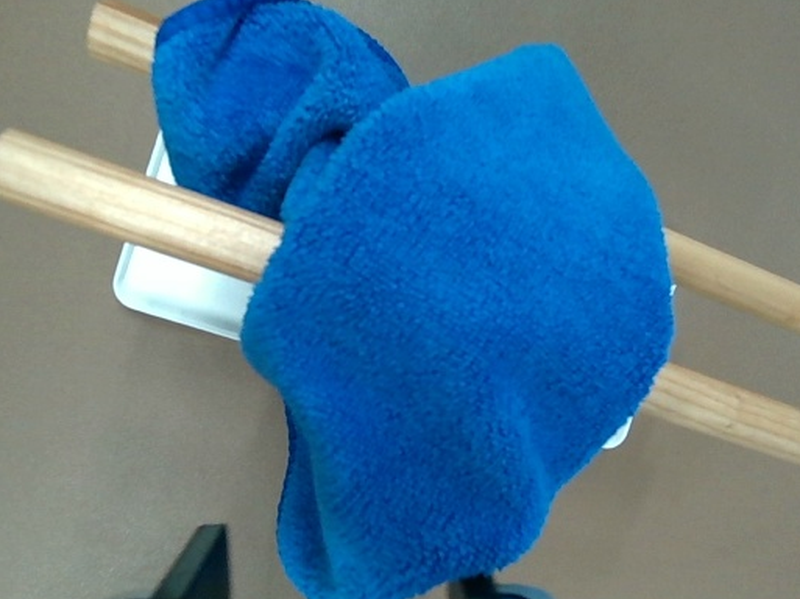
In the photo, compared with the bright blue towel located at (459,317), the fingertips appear lower.
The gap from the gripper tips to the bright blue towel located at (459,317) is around 8.2 cm.
